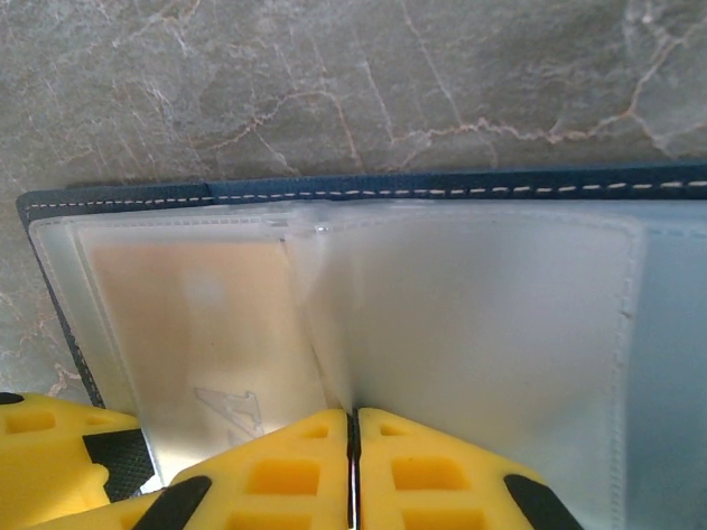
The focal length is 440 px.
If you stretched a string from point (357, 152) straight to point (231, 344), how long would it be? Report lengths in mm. 51 mm
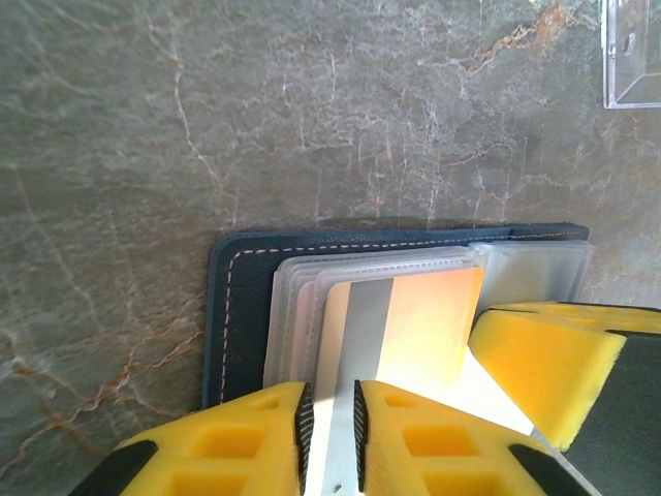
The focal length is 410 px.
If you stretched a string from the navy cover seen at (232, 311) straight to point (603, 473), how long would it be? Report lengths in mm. 104 mm
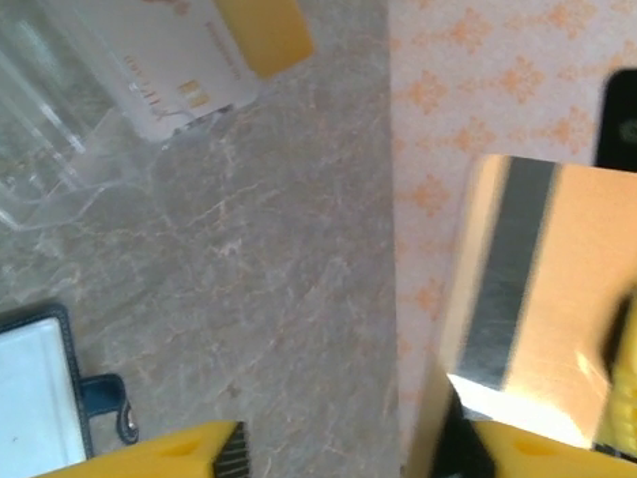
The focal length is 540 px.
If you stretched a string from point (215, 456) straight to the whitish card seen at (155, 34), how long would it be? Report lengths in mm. 187 mm
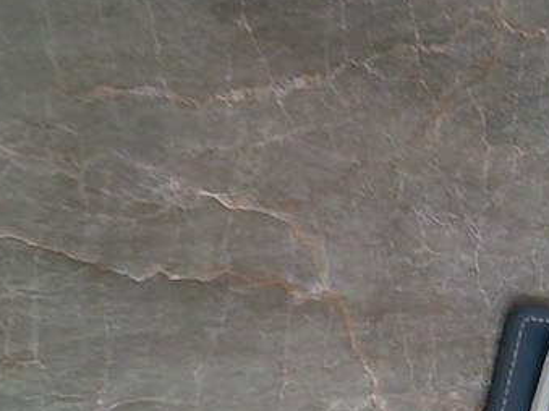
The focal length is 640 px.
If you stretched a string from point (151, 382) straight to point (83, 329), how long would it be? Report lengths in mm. 21 mm
